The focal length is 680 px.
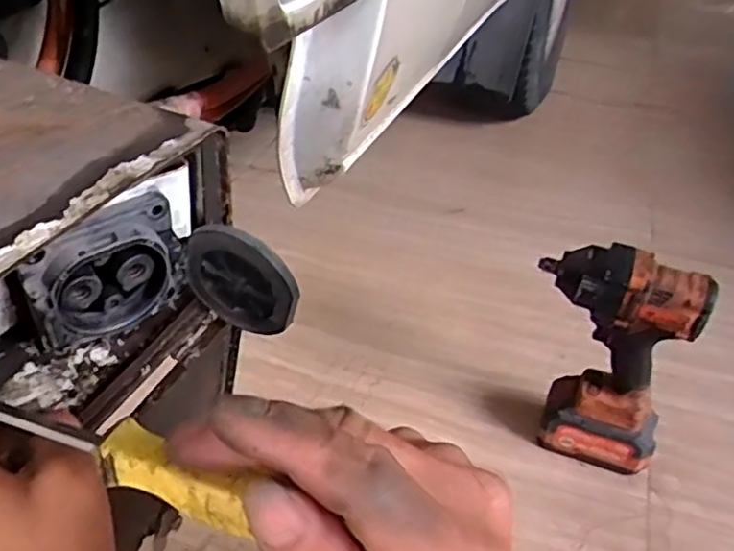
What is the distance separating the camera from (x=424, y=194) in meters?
1.174

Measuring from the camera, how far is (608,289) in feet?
2.203

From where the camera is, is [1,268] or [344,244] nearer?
[1,268]

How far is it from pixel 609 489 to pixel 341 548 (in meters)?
0.684

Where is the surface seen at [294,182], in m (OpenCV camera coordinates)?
(-0.073, -0.092, 0.672)

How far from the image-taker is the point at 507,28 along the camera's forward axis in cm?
97.8

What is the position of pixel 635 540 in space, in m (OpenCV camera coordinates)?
(0.287, 0.284, 0.743)

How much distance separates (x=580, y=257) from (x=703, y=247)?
50.4 cm

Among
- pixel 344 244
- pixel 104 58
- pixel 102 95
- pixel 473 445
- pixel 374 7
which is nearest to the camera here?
pixel 102 95

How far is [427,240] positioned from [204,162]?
29.46 inches

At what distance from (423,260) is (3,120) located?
77.9 centimetres

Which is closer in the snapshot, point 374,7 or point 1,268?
point 1,268

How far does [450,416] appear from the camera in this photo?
2.712 ft

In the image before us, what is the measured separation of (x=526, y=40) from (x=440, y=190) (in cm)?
28.3

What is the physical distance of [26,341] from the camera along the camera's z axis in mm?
404

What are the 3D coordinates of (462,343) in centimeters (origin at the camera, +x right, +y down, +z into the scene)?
(13.5, 9.5, 96.4)

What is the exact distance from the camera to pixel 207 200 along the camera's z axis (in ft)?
1.357

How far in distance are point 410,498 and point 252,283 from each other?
0.801 feet

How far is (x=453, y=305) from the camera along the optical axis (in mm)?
1011

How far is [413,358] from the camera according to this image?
92.4cm

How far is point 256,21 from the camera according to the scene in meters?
0.367

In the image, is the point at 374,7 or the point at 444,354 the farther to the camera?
the point at 444,354

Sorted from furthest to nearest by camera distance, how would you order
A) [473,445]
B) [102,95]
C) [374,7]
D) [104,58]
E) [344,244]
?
[344,244]
[473,445]
[104,58]
[374,7]
[102,95]
